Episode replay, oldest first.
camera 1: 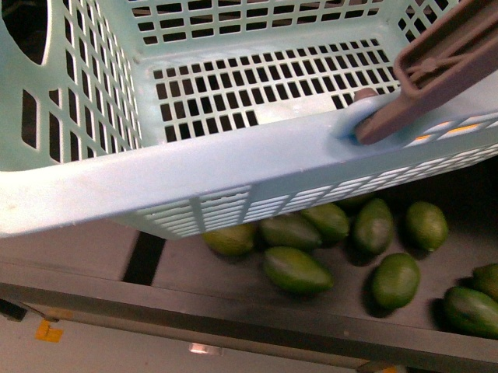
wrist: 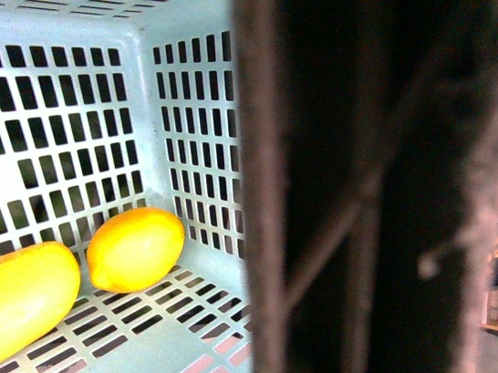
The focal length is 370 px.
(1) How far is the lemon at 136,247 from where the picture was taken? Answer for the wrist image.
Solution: 28.6cm
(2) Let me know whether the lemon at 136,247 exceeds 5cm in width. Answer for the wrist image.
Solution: yes
